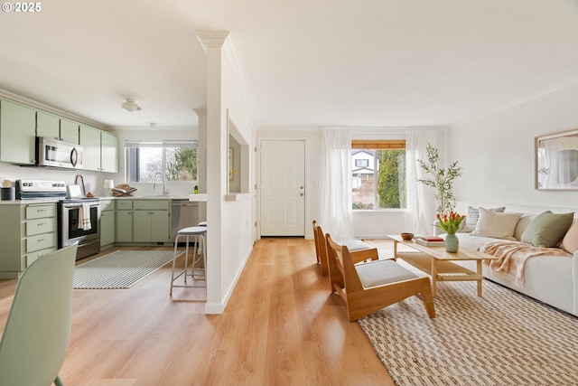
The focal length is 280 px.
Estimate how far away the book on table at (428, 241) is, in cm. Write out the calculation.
Edge pixels: (415, 241), (444, 241)
Physical span ~ 32.6 cm
Span in pixels = 444 - 415 = 29 px
Distance = focal length * physical span / span in pixels = 280 * 32.6 / 29 = 314.8 cm
